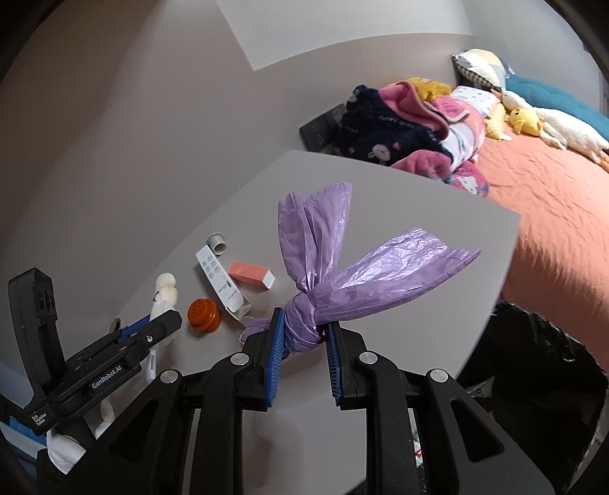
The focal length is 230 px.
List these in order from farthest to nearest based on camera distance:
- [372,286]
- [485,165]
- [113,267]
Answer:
[485,165], [113,267], [372,286]

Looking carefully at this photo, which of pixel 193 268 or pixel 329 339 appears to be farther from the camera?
pixel 193 268

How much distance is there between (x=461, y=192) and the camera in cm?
26.6

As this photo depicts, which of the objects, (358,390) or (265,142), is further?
(265,142)

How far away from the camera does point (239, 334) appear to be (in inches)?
10.25

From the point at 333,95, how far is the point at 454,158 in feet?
1.205

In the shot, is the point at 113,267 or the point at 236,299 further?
the point at 113,267

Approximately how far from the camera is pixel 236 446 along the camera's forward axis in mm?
43

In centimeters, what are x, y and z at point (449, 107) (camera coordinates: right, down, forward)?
(45.3, -46.7, 51.5)

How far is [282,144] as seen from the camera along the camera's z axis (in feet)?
1.648

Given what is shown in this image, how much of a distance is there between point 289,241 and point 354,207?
0.652 feet

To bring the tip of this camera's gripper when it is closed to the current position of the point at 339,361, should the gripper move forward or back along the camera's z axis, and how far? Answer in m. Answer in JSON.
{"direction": "back", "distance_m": 0.051}

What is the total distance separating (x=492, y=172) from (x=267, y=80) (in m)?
0.781

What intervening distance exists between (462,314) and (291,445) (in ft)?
0.666

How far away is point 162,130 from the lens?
320 millimetres

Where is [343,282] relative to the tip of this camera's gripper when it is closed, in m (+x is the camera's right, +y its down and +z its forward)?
(0.019, -0.023, -0.013)

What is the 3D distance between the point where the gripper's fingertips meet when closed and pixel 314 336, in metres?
0.024

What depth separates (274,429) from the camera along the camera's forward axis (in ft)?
0.585

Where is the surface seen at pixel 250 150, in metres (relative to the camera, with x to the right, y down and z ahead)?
(-0.118, -0.227, 0.458)

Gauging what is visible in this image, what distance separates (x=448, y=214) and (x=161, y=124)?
482mm

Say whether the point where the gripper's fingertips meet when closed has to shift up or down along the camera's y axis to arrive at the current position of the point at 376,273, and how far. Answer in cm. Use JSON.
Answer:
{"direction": "up", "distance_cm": 2.7}

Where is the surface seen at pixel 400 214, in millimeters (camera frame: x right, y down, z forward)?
(125, -55, 284)

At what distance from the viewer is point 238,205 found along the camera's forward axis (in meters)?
0.447

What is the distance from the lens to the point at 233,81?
0.353m

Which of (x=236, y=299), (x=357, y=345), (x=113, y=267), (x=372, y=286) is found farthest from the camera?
(x=113, y=267)

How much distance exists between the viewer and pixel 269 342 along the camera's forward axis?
87mm

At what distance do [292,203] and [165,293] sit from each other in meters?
0.146
